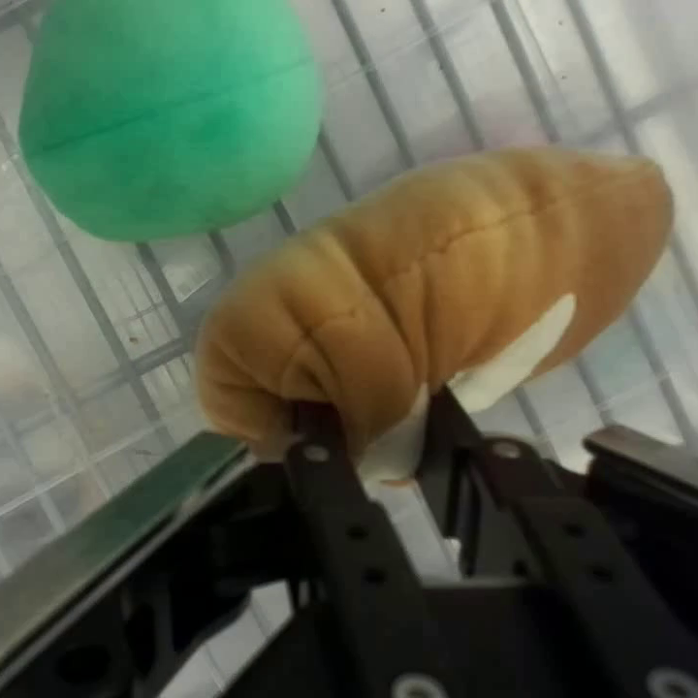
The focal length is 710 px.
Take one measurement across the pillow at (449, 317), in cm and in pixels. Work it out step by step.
Actual size ≈ 5.6 cm
Edges: (360, 200), (508, 393)
Size in the image = sqrt((508 - 360)^2 + (393 - 200)^2) = 243 px
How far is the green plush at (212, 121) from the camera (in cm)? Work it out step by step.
Actual size ≈ 6.6 cm
Edges: (19, 121), (321, 121)
Size in the image = 321 - 19 = 302 px
Depth = focal length * actual size / size in the image = 710 * 6.6 / 302 = 15.5 cm
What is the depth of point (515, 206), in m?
0.145
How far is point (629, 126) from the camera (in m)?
0.201
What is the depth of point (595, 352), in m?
0.208
